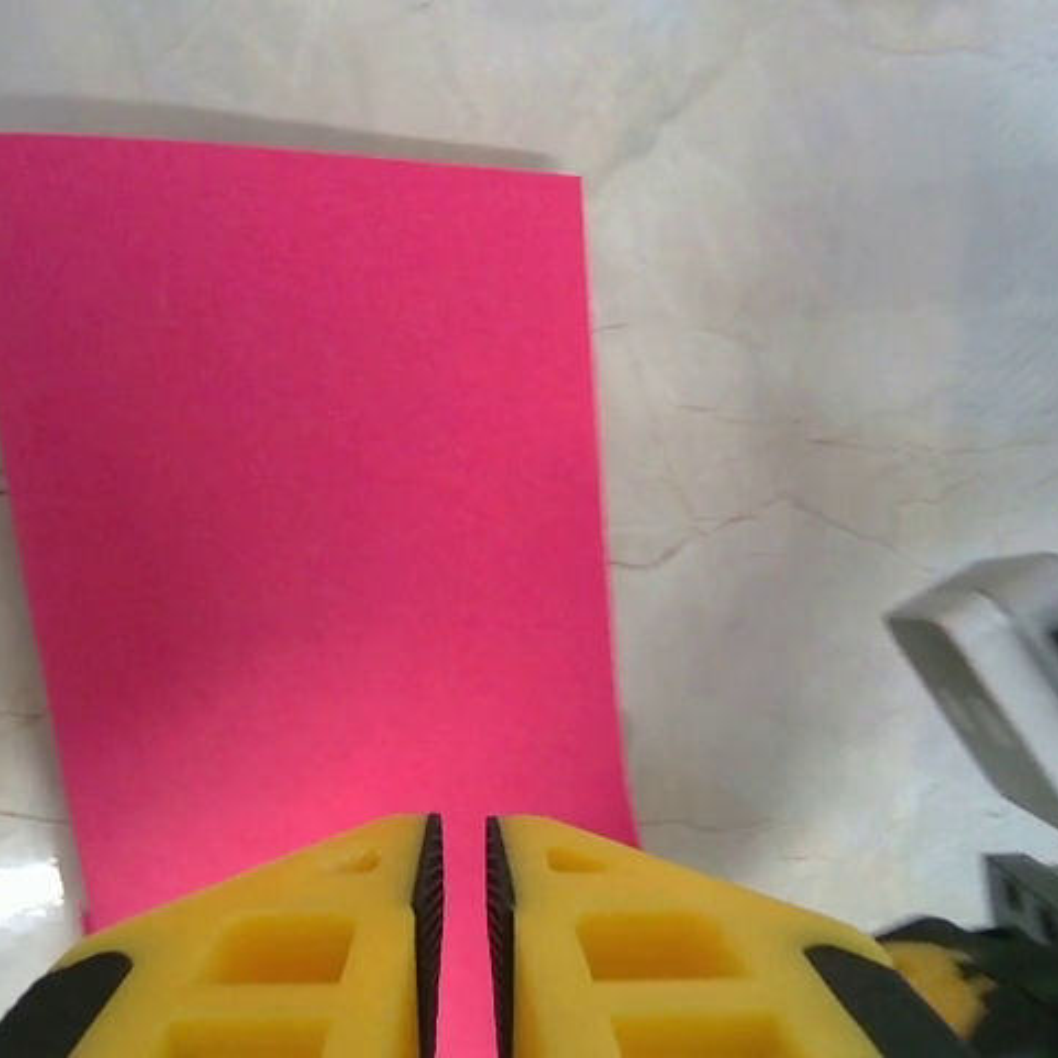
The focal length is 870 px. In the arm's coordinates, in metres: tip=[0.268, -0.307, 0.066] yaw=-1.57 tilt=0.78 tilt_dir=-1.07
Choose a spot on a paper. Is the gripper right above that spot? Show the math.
Paper: at (289, 380)
Going straight down, the gripper lands at: (264, 749)
Offset right in the picture ≈ 0.006 m
Offset up in the picture ≈ 0.053 m
Picture right, in the arm's axes = (cos(yaw), sin(yaw)) = (cos(-1.57), sin(-1.57)) = (0.001, -1.000)
Picture up, in the arm's axes = (-sin(yaw), cos(yaw)) = (1.000, 0.001)
Move = offset right × picture right + offset up × picture up = 0.006 × (0.001, -1.000) + 0.053 × (1.000, 0.001) = (0.053, -0.006) m
Goal = tip + move = (0.268, -0.307) + (0.053, -0.006) = (0.321, -0.313) m
Length of the move = √(0.053² + (-0.006)²) = 0.053 m
Lined up (within 0.02 m)? 0.053 ≥ 0.02, so no
